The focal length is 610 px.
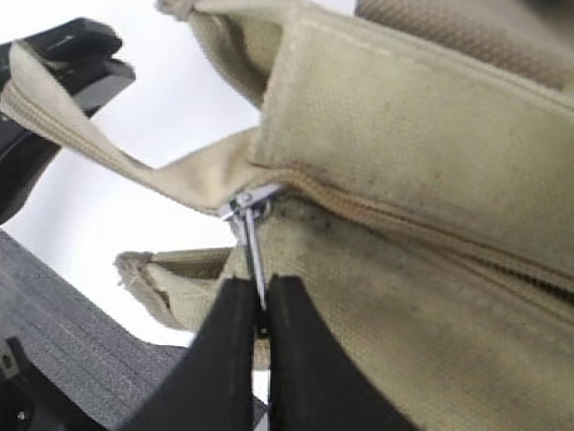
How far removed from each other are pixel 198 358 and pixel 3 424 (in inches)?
14.06

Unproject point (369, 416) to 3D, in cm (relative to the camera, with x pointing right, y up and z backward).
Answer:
(1.0, -2.4, -7.5)

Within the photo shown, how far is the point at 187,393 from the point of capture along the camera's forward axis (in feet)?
0.263

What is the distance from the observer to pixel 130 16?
43.7 cm

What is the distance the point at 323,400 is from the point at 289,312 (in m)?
0.025

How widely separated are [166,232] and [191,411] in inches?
15.31

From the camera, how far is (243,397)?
8.0cm

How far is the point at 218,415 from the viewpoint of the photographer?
0.075m

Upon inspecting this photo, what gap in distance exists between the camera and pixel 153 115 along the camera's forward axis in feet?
1.449

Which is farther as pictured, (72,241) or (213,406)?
(72,241)

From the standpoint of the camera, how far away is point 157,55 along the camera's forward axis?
16.92 inches

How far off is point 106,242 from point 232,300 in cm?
41.0

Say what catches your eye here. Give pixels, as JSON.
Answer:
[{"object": "zipper", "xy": [456, 236]}]

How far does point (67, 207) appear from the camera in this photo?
511 mm

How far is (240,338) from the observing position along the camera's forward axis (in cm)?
9.3

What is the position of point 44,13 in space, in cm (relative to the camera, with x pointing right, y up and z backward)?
(-19.5, 16.3, -48.6)
